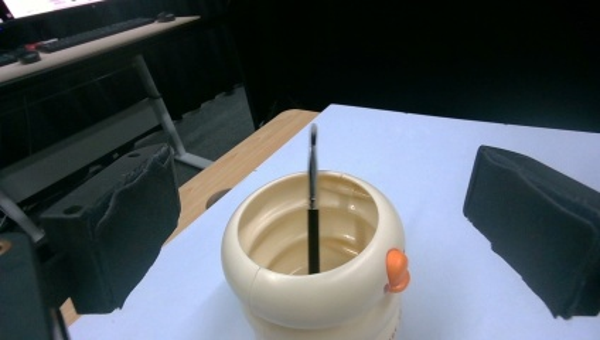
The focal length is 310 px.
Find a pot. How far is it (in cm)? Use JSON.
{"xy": [312, 282], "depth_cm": 14.1}
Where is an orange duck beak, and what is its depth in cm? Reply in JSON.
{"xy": [396, 271], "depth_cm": 14.8}
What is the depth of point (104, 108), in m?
1.52
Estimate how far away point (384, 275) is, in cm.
14.6
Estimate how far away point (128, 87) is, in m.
1.59
